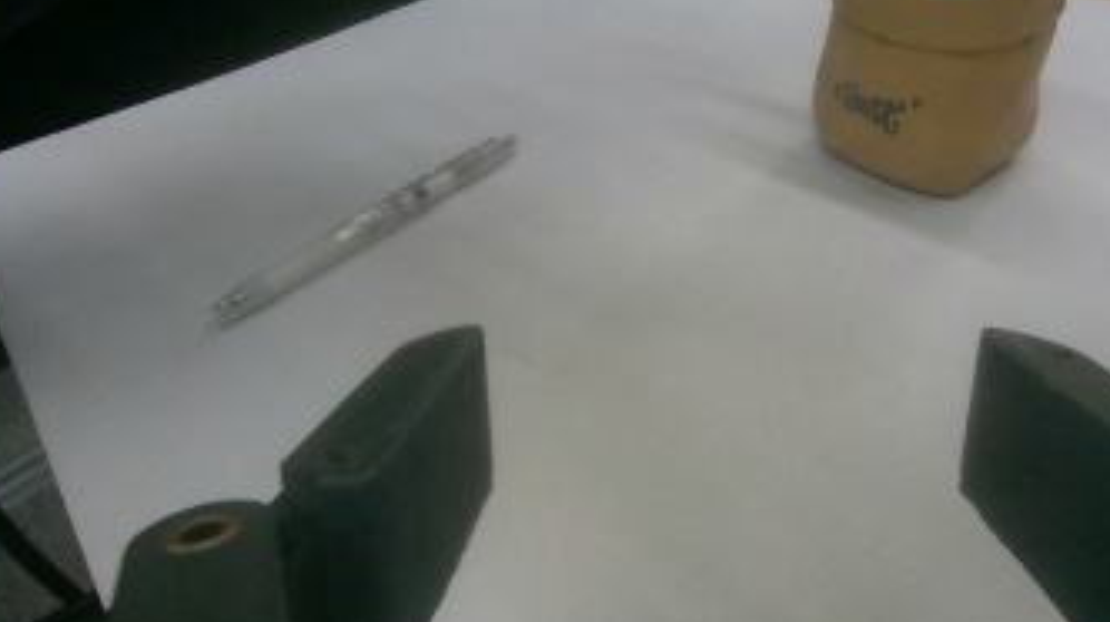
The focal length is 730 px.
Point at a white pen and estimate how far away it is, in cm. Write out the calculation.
Pixel: (429, 192)
Edges: (209, 320), (512, 142)
Size in the image = √((512 - 209)² + (320 - 142)²) = 351 px
True size ≈ 14.4 cm
Depth = focal length × true size / size in the image = 730 × 14.4 / 351 = 29.9 cm
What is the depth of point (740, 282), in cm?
25.5
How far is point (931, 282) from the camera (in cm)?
24.5
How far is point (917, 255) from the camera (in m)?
0.255
